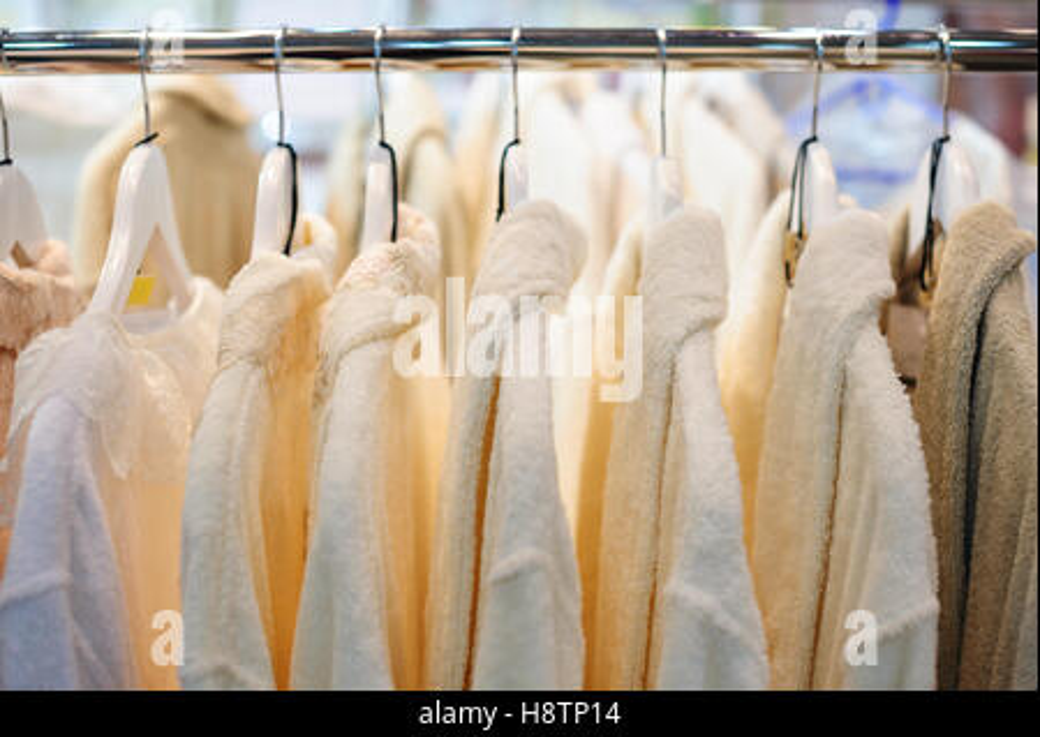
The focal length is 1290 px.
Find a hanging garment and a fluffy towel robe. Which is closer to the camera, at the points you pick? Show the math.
Hanging garment: at (983, 453), depth ≈ 78.1 cm
Fluffy towel robe: at (509, 488), depth ≈ 70.3 cm
Depths: 70.3 < 78.1
Answer: fluffy towel robe
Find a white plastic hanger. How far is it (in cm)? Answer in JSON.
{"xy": [142, 222], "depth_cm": 86.9}
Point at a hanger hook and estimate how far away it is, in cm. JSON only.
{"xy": [664, 86], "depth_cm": 88.2}
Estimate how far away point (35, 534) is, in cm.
71.3
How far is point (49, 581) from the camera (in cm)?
71.3
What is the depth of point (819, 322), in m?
0.771
